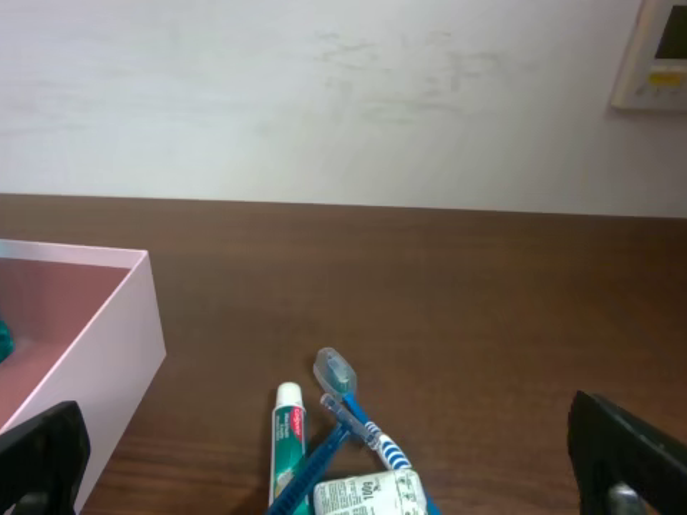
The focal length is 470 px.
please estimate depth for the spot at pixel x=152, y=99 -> 0.554 m
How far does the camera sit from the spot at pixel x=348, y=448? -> 0.289 m
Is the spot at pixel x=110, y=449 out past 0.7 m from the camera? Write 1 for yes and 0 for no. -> 0
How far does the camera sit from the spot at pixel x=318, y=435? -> 0.296 m
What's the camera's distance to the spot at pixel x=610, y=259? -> 0.540 m
